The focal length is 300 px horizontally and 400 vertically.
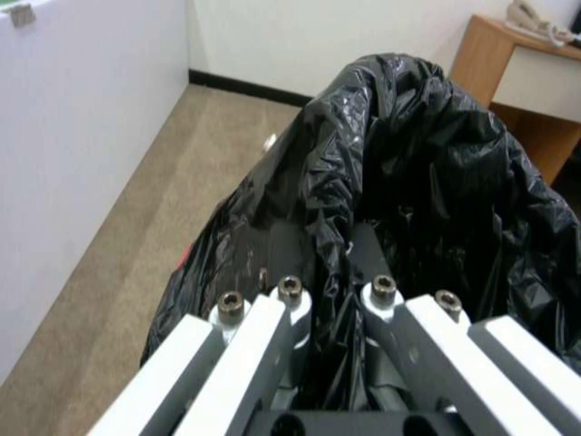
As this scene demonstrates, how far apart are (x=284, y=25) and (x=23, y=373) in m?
1.22

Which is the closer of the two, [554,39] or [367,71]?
[367,71]

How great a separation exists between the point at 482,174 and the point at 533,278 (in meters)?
0.06

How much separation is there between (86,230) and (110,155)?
0.545ft

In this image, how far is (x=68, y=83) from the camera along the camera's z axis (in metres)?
0.60

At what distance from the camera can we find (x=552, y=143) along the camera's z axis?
1189mm

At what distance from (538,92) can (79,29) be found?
1398 millimetres

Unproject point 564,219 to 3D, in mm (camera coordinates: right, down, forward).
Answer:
(165, 3, 175)

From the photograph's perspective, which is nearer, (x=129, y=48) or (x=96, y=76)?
(x=96, y=76)

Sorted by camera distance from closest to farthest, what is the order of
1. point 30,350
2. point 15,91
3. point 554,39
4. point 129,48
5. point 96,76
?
point 15,91 → point 30,350 → point 96,76 → point 129,48 → point 554,39

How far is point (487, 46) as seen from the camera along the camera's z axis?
110.7cm

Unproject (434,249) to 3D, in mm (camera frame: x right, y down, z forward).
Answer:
(99, 19, 201)

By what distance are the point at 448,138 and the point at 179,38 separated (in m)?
1.29

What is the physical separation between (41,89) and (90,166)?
0.19 meters

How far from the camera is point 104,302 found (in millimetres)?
649

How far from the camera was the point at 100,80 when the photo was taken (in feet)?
2.33

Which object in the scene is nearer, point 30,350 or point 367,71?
point 367,71

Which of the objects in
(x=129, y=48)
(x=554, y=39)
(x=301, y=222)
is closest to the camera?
(x=301, y=222)

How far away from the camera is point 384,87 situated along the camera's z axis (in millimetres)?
160

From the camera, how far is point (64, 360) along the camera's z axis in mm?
563

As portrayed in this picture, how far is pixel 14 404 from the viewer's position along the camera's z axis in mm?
506

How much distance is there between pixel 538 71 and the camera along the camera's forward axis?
39.73 inches

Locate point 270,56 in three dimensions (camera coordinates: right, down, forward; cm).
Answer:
(-8.7, -54.2, 134.6)
